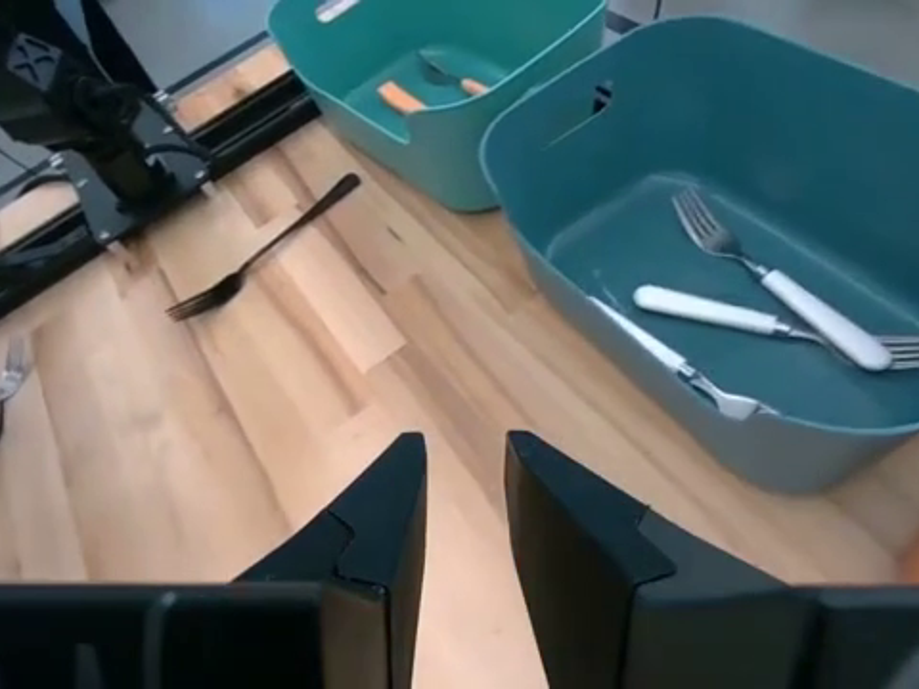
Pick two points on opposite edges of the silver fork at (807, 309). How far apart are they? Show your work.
Real span: about 17.7 cm
Opposite edges: (672, 199), (882, 371)
Span in the image = sqrt((882 - 672)^2 + (371 - 199)^2) = 271 px
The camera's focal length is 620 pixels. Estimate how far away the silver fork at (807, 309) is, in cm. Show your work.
Distance from the camera = focal length * real span / span in the image = 620 * 17.7 / 271 = 40.5 cm
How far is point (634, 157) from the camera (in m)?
0.454
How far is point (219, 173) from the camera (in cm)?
62.7
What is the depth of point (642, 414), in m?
0.381
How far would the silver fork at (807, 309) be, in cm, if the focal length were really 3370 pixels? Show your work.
Distance from the camera = focal length * real span / span in the image = 3370 * 17.7 / 271 = 220.1 cm
